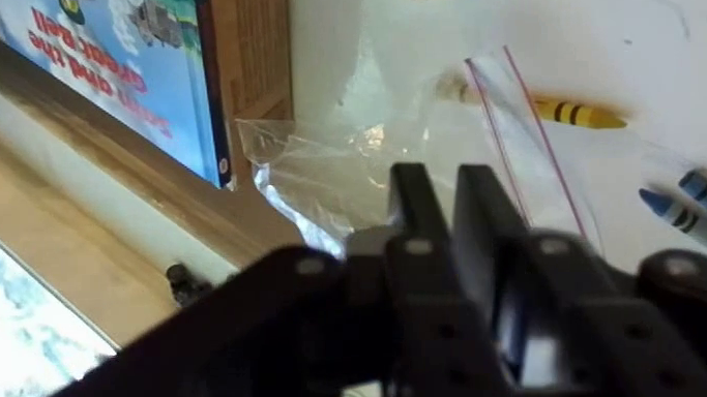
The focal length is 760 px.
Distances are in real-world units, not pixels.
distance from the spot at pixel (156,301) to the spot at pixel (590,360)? 18.4 in
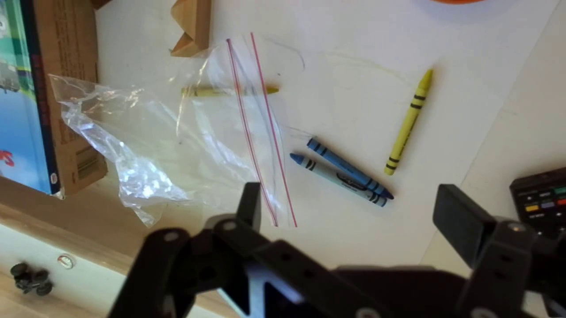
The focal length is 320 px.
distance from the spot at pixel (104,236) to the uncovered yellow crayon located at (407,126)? 12.6 in
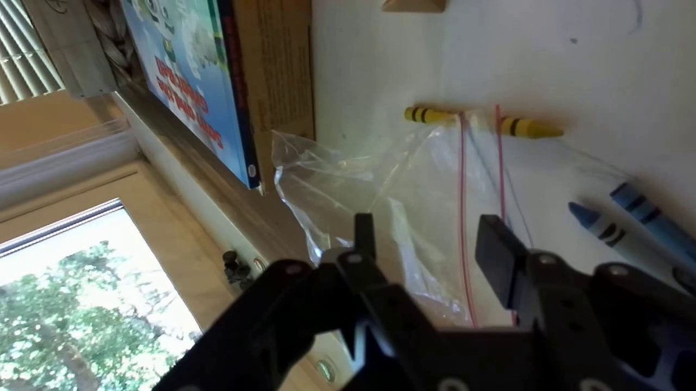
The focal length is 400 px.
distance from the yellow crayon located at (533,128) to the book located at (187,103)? 10.8 in
